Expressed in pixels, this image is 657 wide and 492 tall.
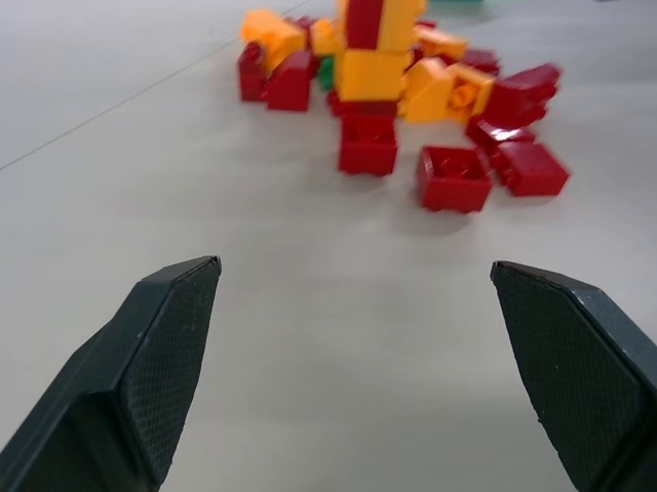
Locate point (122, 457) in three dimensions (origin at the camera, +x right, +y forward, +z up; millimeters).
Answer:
(-32, 62, -33)

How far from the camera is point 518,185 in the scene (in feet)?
0.712

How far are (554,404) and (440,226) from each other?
136 mm

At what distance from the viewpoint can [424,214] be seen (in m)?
0.211

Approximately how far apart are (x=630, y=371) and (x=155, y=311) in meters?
0.075

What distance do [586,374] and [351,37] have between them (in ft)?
0.693

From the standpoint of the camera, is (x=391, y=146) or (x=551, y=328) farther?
(x=391, y=146)

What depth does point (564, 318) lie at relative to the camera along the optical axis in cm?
7.3

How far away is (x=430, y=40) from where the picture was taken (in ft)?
0.959

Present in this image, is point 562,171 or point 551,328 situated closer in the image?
point 551,328

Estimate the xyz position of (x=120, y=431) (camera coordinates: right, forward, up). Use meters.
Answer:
(-0.031, 0.060, -0.028)

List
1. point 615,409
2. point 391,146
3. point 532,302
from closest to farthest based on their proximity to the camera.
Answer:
point 615,409, point 532,302, point 391,146

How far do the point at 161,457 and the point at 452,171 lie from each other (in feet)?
0.627

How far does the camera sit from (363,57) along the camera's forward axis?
0.760 ft

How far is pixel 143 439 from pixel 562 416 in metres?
0.073

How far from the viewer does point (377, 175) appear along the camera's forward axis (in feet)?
0.769

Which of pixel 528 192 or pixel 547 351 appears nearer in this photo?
pixel 547 351

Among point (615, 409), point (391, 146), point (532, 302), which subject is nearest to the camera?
point (615, 409)

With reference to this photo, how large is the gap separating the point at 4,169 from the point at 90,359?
0.239 meters

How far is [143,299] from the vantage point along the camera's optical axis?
70 mm

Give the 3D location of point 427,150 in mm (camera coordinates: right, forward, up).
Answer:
(53, 216, 52)

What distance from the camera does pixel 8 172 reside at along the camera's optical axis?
230mm

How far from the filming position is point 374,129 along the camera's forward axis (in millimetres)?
230
